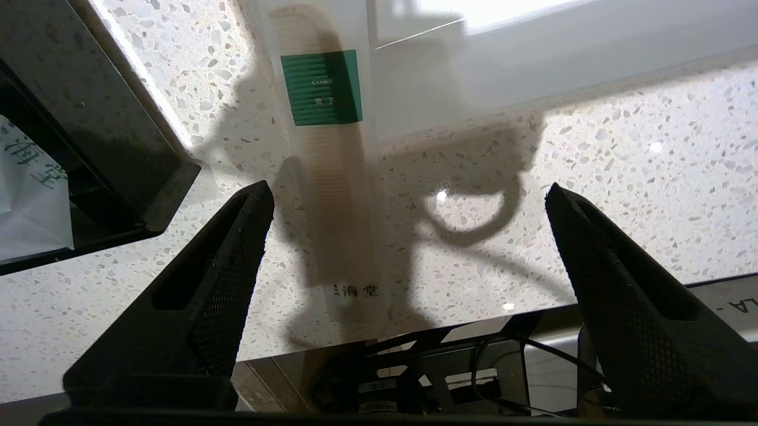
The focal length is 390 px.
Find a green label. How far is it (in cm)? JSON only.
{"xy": [320, 73], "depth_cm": 14.8}
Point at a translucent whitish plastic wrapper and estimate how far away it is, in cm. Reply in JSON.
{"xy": [35, 213], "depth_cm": 13.0}
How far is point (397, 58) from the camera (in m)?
0.150
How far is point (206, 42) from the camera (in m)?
0.143
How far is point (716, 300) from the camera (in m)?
0.335
